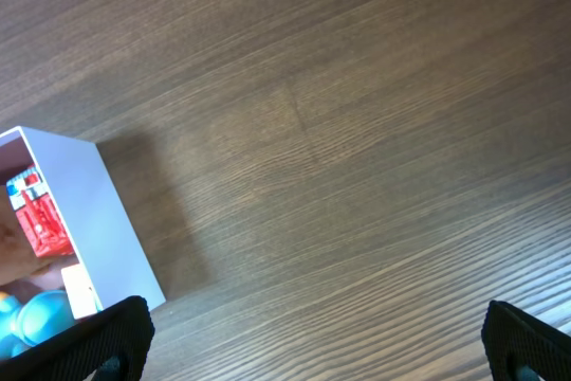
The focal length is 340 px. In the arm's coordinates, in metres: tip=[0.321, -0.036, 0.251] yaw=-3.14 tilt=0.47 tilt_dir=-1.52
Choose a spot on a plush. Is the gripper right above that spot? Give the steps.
Plush: at (10, 262)
Spot straight below the gripper: (323, 232)
Error right in the image ≈ -0.285 m
Error up in the image ≈ -0.027 m
Image right, in the arm's axes = (cos(yaw), sin(yaw)) = (cos(-3.14), sin(-3.14)) = (-1.000, -0.002)
Image up, in the arm's axes = (-sin(yaw), cos(yaw)) = (0.002, -1.000)
Move = error right * image right + error up * image up = -0.285 * (-1.000, -0.002) + (-0.027) * (0.002, -1.000) = (0.285, 0.028) m
Target = tip + move = (0.321, -0.036) + (0.285, 0.028) = (0.606, -0.008) m
Distance to move = sqrt(0.285^2 + 0.028^2) = 0.286 m
Lined up (within 0.02 m)? 0.286 >= 0.02, so no
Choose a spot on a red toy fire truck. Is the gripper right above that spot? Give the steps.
Red toy fire truck: at (40, 222)
Spot straight below the gripper: (323, 232)
Error right in the image ≈ -0.250 m
Error up in the image ≈ 0.011 m
Image right, in the arm's axes = (cos(yaw), sin(yaw)) = (cos(-3.14), sin(-3.14)) = (-1.000, -0.002)
Image up, in the arm's axes = (-sin(yaw), cos(yaw)) = (0.002, -1.000)
Move = error right * image right + error up * image up = -0.250 * (-1.000, -0.002) + 0.011 * (0.002, -1.000) = (0.250, -0.010) m
Target = tip + move = (0.321, -0.036) + (0.250, -0.010) = (0.571, -0.046) m
Distance to move = sqrt(0.250^2 + (-0.010)^2) = 0.250 m
Lined up (within 0.02 m)? 0.250 >= 0.02, so no
